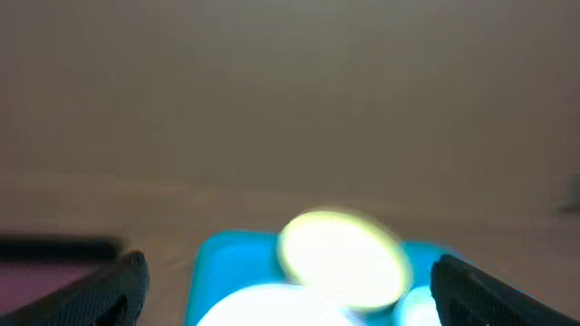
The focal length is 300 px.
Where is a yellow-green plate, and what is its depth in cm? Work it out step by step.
Position in the image: (340, 256)
Opposite edges: (284, 228), (408, 290)
Apparent span = sqrt((408 - 284)**2 + (290 - 228)**2) = 139 px
Real span ~ 19.0 cm
Depth = focal length * real span / apparent span = 300 * 19.0 / 139 = 41.0 cm
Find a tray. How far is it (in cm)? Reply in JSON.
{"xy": [231, 263], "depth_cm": 40.4}
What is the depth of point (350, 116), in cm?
64.8
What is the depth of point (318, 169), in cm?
67.9
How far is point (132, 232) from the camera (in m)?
0.431
